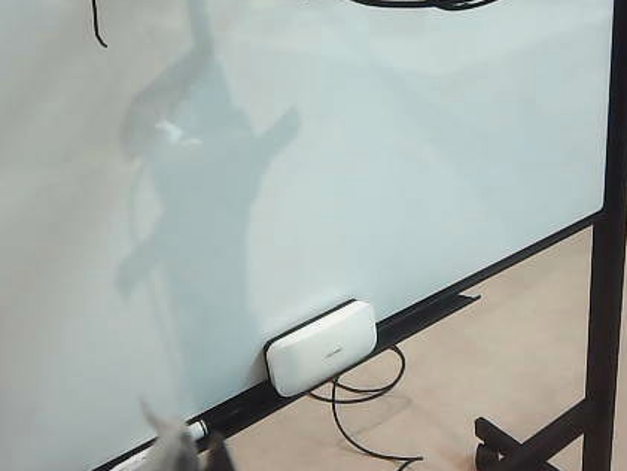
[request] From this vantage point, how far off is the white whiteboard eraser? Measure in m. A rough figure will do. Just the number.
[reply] 0.68
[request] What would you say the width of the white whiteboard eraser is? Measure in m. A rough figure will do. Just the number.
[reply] 0.06
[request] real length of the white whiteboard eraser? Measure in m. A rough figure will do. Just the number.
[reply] 0.13
